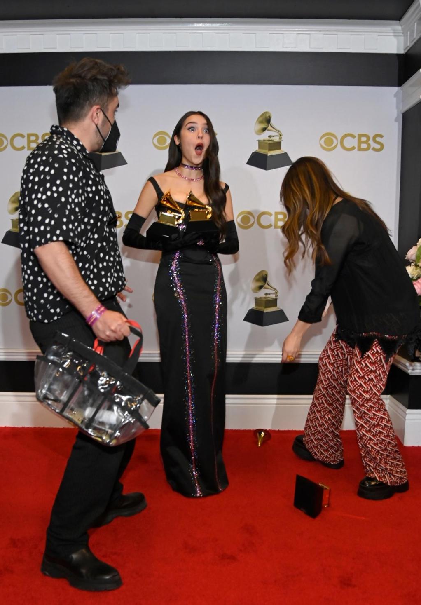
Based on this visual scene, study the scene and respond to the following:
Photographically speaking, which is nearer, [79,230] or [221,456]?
[79,230]

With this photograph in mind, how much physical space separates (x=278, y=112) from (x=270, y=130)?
12 centimetres

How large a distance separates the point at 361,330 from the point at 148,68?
6.60 feet

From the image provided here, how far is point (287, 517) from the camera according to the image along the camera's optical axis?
8.57 ft

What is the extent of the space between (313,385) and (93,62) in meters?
2.41

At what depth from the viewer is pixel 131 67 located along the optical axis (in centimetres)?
354

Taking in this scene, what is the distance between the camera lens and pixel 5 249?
145 inches

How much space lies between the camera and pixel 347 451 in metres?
3.36

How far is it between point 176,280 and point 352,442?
1.51 m

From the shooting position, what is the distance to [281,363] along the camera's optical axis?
3765 mm

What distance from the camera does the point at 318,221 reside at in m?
2.60

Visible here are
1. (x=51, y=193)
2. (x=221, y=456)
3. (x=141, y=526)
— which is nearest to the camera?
(x=51, y=193)

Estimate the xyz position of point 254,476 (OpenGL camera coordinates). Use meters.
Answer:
(0.22, -0.88, -3.03)

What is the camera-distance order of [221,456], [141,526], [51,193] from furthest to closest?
[221,456]
[141,526]
[51,193]

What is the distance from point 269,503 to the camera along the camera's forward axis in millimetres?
2736

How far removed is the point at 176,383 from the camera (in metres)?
2.81

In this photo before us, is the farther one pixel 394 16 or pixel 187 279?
pixel 394 16

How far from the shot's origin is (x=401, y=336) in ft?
8.70

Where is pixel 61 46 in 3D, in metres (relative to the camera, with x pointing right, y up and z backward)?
(-0.88, 1.51, -3.53)

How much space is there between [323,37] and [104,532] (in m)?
2.92

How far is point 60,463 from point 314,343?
1.65m

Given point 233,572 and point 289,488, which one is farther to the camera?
point 289,488

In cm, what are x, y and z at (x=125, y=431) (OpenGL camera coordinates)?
(-27, -41, -190)
